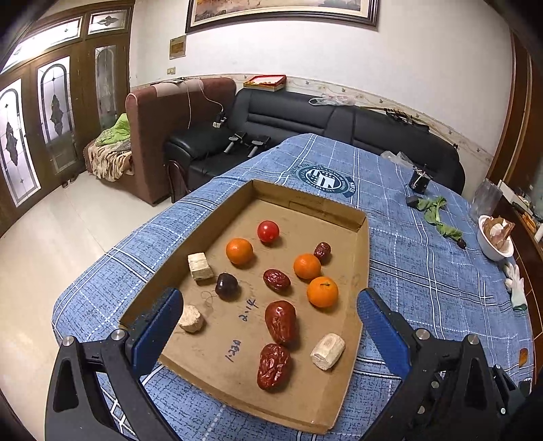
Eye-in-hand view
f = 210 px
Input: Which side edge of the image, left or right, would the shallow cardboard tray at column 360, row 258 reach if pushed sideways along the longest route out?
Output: left
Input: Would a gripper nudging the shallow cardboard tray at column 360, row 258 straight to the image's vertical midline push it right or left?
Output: left
